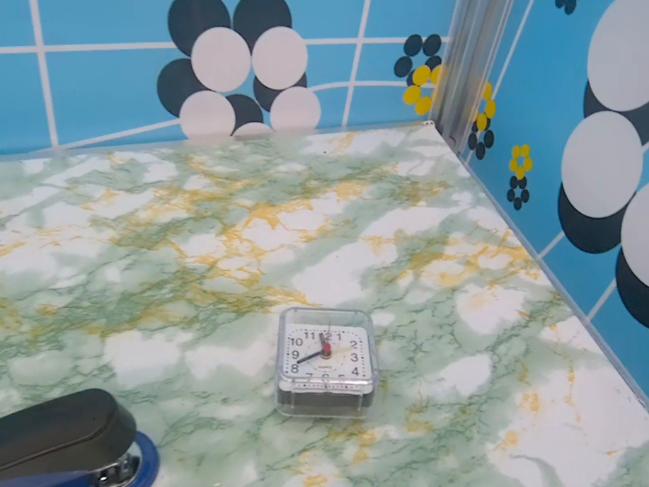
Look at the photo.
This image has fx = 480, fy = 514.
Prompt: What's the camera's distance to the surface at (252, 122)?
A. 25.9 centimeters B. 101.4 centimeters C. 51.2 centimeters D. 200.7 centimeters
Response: C

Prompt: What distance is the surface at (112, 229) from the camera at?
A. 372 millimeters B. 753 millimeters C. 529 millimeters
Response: A

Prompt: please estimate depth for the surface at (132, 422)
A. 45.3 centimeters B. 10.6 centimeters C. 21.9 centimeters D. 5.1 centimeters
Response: C

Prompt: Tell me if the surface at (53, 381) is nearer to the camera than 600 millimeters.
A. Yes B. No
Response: A

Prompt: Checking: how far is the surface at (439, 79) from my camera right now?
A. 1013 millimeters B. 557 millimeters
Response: B

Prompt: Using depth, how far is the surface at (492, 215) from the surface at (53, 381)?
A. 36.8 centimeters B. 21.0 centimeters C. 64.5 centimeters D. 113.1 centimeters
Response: A

